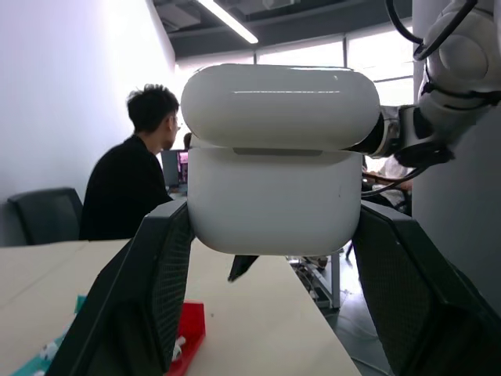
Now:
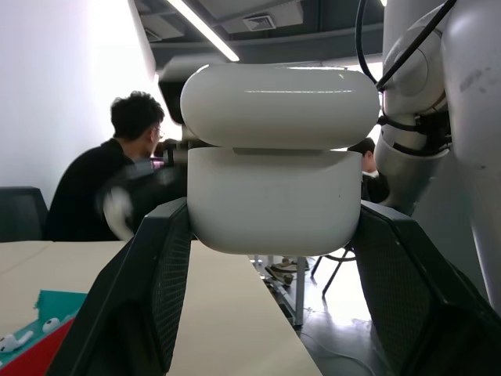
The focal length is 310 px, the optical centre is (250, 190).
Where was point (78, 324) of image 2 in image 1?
on the gripper
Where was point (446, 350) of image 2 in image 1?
on the gripper
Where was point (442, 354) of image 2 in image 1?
on the gripper
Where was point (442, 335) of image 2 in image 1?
on the gripper
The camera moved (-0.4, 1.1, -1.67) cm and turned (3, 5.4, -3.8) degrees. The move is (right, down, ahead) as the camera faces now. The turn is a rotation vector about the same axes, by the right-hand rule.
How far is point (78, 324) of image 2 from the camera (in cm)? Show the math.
In image 1: it moves with the camera, so can't triangulate
Depth by eye ≈ 5.8 cm
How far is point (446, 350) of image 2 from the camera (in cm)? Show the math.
In image 1: it moves with the camera, so can't triangulate
Depth by eye ≈ 6.0 cm
